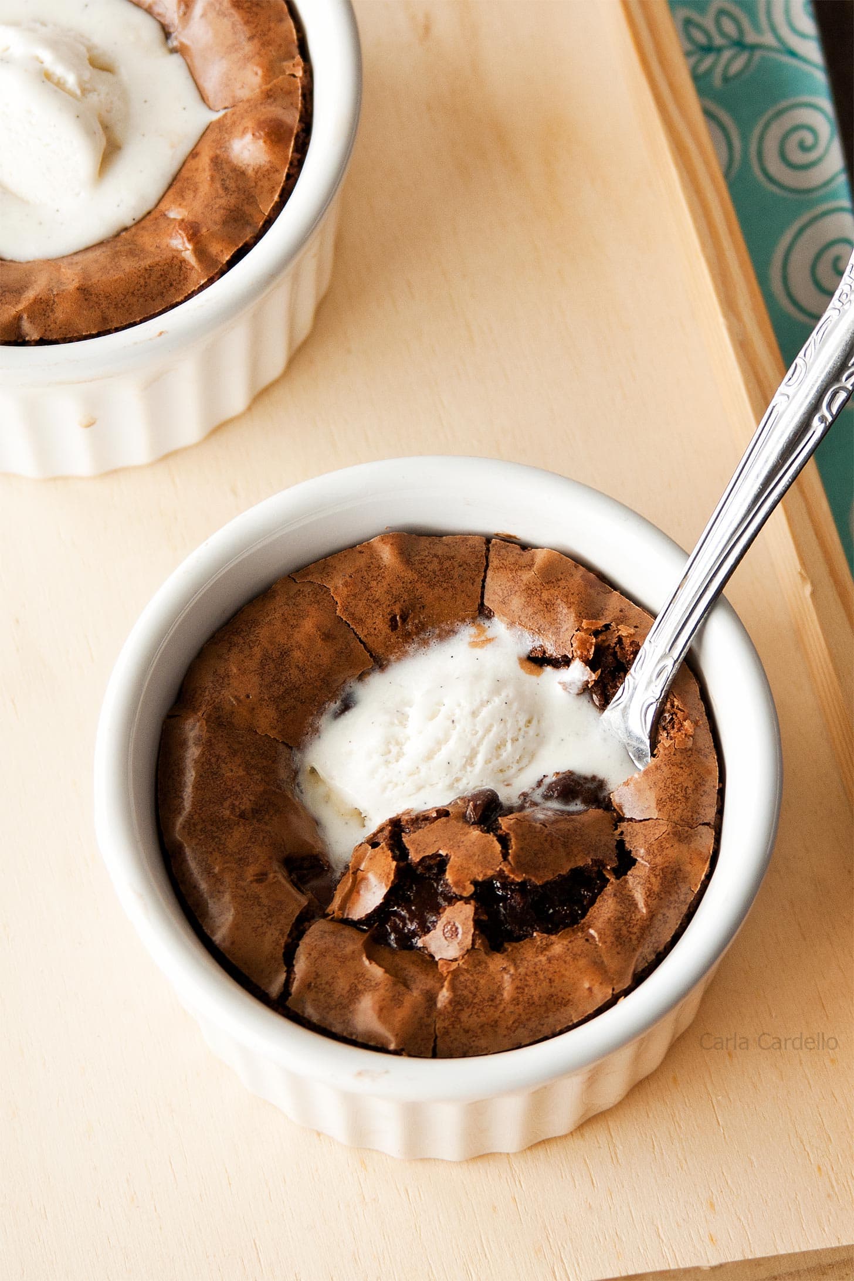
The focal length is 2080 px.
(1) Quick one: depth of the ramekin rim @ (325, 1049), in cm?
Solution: 28.4
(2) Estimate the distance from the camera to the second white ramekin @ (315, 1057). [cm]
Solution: 28.3
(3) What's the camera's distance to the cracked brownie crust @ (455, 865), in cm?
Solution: 29.7
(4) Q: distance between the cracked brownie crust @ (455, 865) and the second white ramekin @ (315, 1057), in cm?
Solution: 3.4
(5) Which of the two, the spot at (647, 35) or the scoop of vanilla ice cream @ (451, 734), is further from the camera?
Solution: spot at (647, 35)
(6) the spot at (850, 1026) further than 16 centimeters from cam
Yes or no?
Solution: Yes.
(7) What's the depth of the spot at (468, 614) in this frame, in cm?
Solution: 32.4
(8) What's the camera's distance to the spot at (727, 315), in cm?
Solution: 36.3
